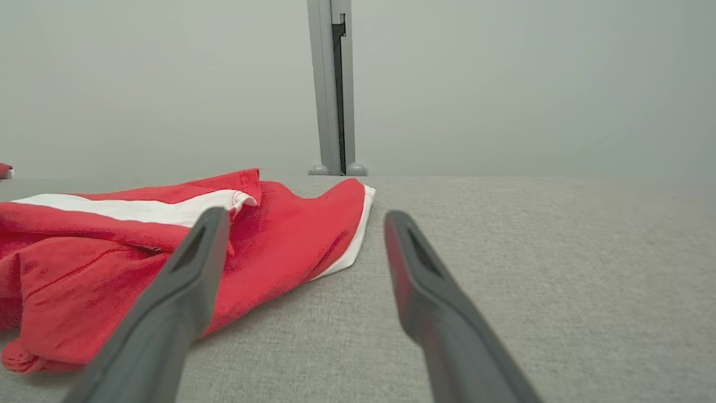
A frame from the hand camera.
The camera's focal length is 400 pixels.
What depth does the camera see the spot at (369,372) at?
0.217 metres
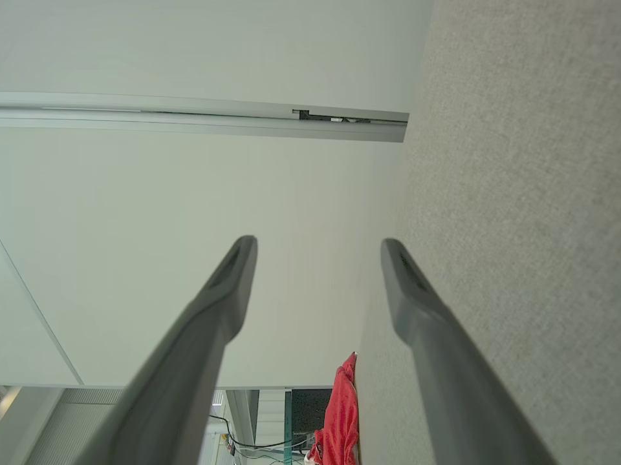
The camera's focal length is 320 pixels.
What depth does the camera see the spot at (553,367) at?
0.143 metres
